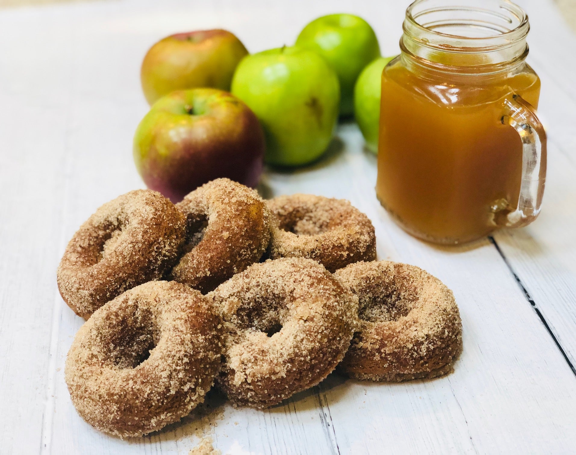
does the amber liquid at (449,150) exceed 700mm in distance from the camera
no
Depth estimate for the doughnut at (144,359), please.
398mm
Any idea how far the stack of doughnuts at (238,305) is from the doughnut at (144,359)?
51mm
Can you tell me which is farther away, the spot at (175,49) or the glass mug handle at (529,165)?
the spot at (175,49)
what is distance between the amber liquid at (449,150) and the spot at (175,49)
213mm
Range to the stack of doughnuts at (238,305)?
390mm
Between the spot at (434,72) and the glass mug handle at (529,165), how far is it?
65mm
